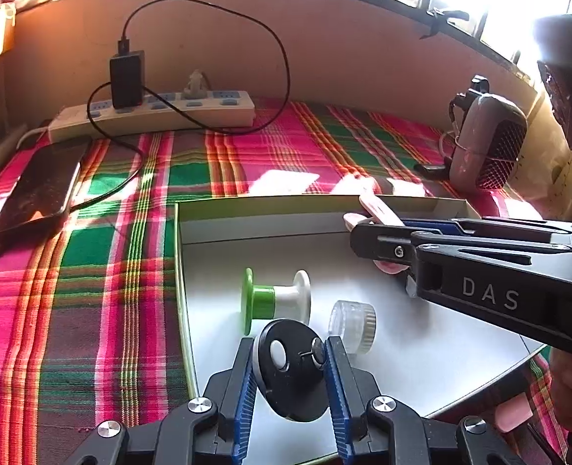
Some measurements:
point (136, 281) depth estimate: 0.17 meters
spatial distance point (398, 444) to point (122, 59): 0.39 meters
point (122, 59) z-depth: 0.27 meters
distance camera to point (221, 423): 0.07 meters
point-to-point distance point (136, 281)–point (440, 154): 0.45 meters
